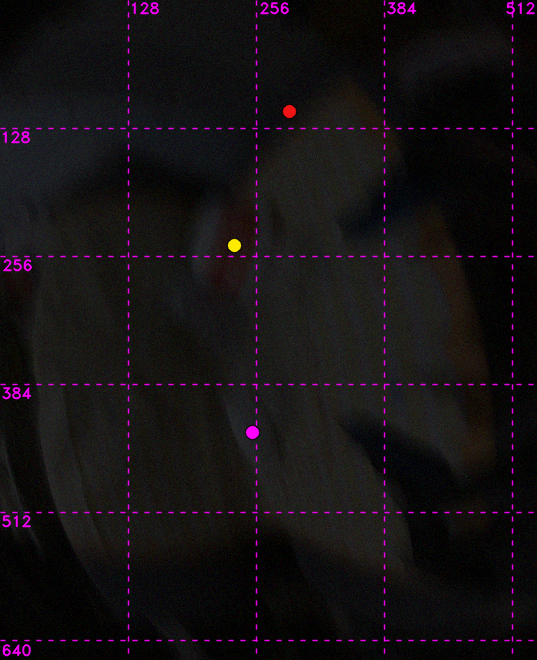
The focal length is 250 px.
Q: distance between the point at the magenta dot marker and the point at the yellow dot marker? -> About 0.219m
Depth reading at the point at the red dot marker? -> About 0.284m
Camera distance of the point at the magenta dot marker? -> About 0.276m
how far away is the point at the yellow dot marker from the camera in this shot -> About 0.286m
